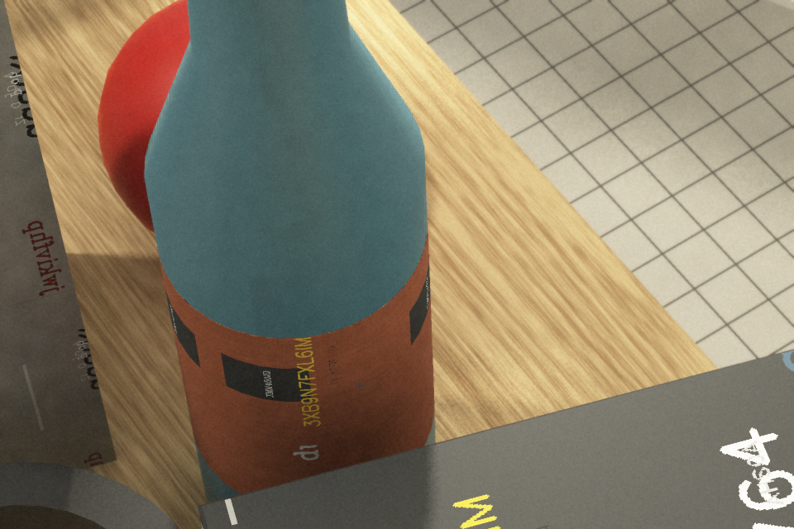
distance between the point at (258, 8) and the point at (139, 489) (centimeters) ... 21.0
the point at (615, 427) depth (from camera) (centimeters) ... 53.4
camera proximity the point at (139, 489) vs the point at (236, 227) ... point at (236, 227)
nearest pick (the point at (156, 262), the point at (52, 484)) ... point at (52, 484)
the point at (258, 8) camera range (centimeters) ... 46.0
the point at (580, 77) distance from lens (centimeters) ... 183.3
